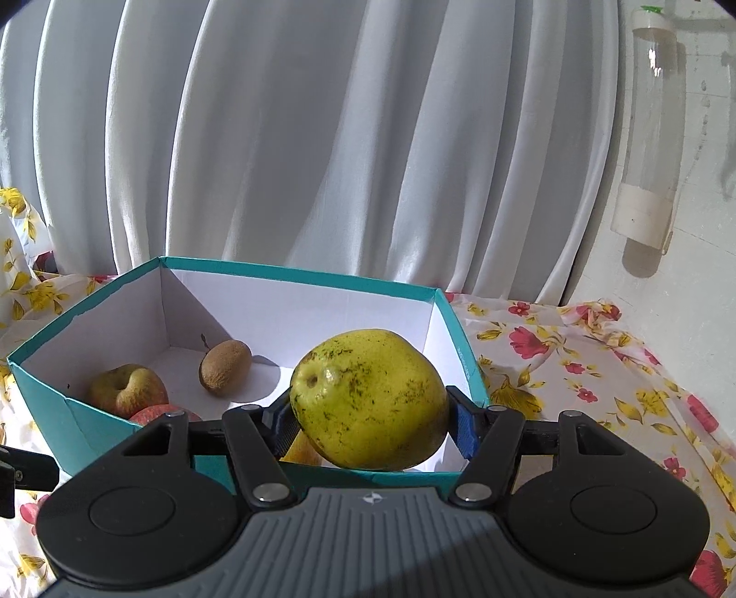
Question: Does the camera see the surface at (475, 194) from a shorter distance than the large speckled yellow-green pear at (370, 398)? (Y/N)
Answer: N

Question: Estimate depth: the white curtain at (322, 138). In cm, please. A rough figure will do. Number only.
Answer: 44

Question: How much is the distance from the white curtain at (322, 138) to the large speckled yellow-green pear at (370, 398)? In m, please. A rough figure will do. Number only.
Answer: 0.44

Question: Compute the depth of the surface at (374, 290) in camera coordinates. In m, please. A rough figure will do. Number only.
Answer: 0.31

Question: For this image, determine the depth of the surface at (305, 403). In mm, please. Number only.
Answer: 101

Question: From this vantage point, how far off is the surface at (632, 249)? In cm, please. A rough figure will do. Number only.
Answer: 46

